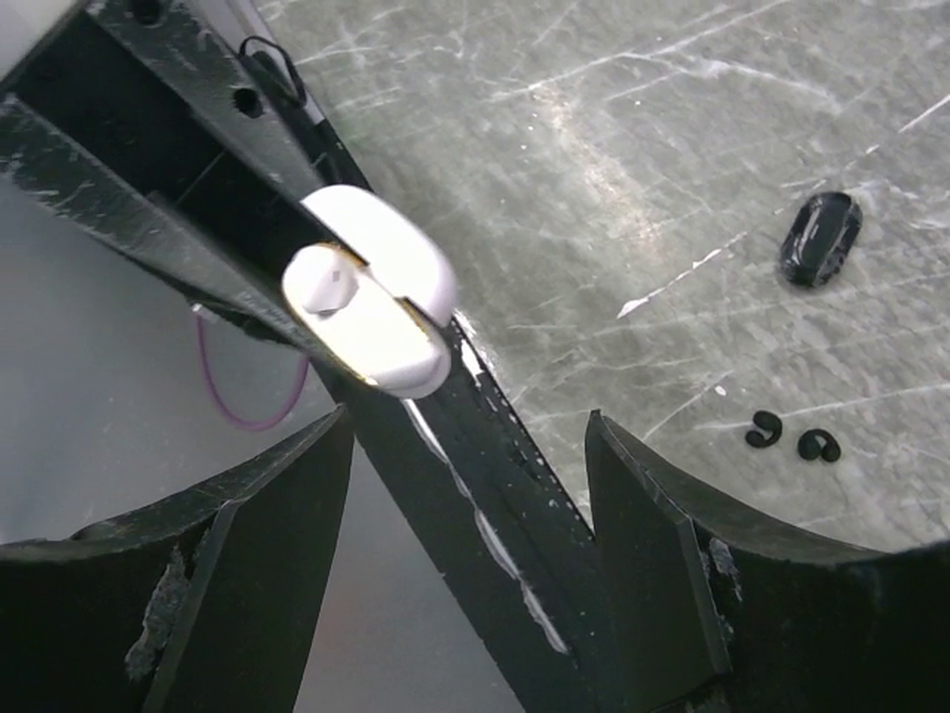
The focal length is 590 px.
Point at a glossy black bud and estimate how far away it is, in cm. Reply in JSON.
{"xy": [820, 238], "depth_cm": 38.3}
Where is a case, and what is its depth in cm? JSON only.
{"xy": [371, 305], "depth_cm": 15.3}
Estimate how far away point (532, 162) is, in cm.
44.9
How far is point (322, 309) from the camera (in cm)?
15.6
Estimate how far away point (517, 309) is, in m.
0.449
